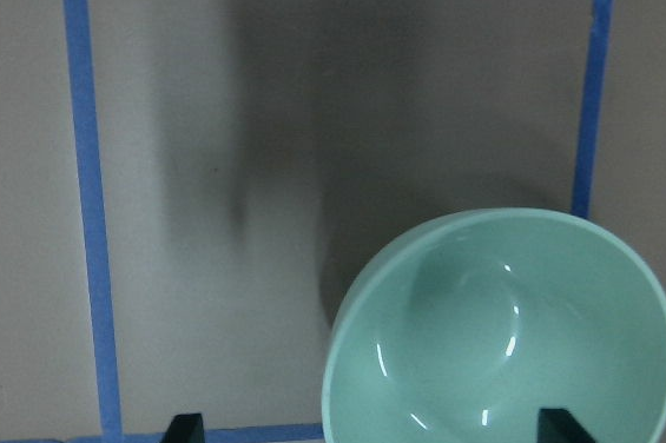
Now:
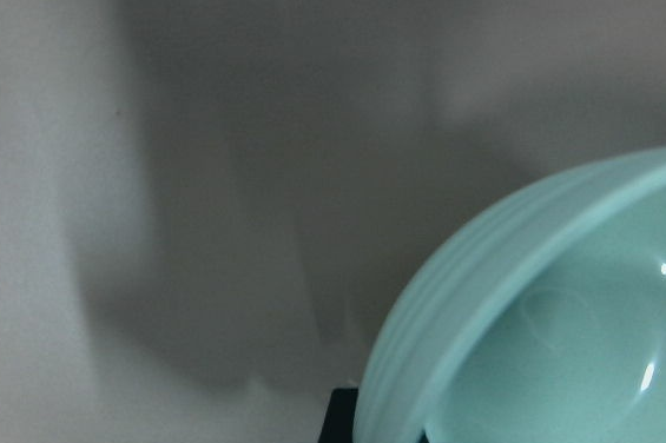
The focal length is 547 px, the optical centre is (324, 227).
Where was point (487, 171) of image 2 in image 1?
[430, 219]
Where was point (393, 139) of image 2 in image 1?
[375, 195]
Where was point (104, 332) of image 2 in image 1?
[198, 291]
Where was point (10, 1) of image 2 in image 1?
[176, 107]
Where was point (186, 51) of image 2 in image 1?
[264, 139]
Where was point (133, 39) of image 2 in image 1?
[237, 131]
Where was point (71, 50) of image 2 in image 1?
[203, 134]
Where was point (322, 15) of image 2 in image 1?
[340, 125]
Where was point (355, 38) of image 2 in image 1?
[357, 138]
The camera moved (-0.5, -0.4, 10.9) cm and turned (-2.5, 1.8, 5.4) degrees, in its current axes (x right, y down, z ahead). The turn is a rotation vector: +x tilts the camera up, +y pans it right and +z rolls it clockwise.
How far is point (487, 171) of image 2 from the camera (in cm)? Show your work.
Same point in image 1: (430, 219)
Lens distortion: small
Without the rotation = (430, 219) rotated by (2.5, -1.8, -5.4) degrees = (410, 186)
Shift in x = 410 - 487 = -77 px
Pixels from centre = 410 - 324 = 86 px
Depth = (focal length · move right - pixels from centre · move ahead) / shift = (547 · (-0.5) - 86 · 10.9) / (-77) = (-273.5 - 937.4) / (-77) = -1210.9 / (-77) = 15.7 cm
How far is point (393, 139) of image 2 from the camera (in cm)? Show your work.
Same point in image 1: (375, 195)
Lens distortion: small
Without the rotation = (375, 195) rotated by (2.5, -1.8, -5.4) degrees = (354, 167)
Shift in x = 354 - 393 = -39 px
Pixels from centre = 354 - 324 = 30 px
Depth = (focal length · move right - pixels from centre · move ahead) / shift = (547 · (-0.5) - 30 · 10.9) / (-39) = (-273.5 - 327) / (-39) = -600.5 / (-39) = 15.4 cm
